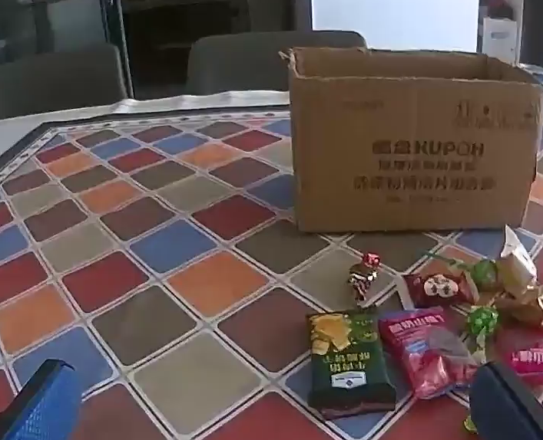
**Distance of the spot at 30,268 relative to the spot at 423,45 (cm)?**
My estimate is 151.2 cm.

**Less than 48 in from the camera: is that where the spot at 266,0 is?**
nope

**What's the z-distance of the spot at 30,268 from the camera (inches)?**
That's 16.8 in.

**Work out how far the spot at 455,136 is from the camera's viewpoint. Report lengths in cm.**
It's about 38.4 cm away.

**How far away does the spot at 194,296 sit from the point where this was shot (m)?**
0.382 m or so.

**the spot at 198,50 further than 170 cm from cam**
nope

